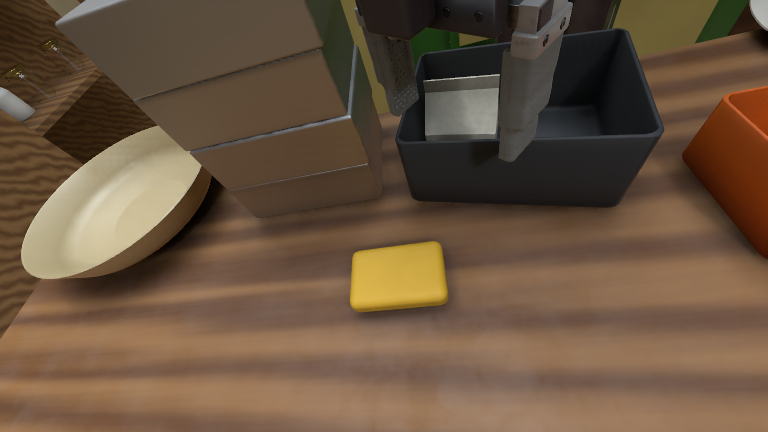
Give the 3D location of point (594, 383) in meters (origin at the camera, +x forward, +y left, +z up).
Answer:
(0.215, -0.149, -0.119)

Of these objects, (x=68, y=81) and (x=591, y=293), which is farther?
(x=68, y=81)

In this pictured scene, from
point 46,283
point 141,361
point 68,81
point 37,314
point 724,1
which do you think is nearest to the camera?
point 141,361

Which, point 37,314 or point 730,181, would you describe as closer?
point 730,181

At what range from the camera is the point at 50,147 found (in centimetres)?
97.8

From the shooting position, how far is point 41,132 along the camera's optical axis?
1.137 m

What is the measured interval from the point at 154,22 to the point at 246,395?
0.980 feet

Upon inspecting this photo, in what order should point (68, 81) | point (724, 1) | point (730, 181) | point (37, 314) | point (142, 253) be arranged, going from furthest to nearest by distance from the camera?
1. point (68, 81)
2. point (724, 1)
3. point (37, 314)
4. point (142, 253)
5. point (730, 181)

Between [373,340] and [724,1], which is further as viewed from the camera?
[724,1]

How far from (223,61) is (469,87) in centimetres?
23.1

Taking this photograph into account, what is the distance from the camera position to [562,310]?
246 millimetres

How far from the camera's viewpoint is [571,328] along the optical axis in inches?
9.35

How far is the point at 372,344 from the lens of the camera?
0.269 metres

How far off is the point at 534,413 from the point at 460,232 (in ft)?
0.518

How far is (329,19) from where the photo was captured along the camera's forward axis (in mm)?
254

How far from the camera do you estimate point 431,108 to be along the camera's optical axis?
1.123 ft

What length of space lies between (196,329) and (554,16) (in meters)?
0.395

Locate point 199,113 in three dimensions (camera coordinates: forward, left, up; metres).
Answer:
(0.262, 0.160, 0.089)

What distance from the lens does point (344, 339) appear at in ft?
0.910

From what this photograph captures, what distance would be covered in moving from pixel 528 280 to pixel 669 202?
5.83 inches

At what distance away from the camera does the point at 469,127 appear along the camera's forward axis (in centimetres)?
33.4

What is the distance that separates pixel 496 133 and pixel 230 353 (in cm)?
36.1

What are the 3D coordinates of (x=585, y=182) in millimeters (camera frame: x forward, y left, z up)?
(262, -174, 29)
